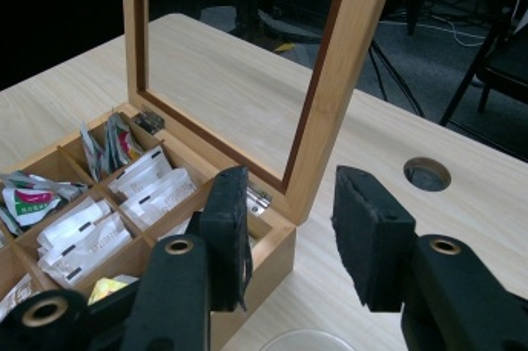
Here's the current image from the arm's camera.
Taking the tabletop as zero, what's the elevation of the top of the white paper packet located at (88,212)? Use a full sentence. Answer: The top of the white paper packet located at (88,212) is 2.7 inches above the tabletop.
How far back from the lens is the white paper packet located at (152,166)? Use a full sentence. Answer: The estimated depth of the white paper packet located at (152,166) from the camera is 11.8 inches.
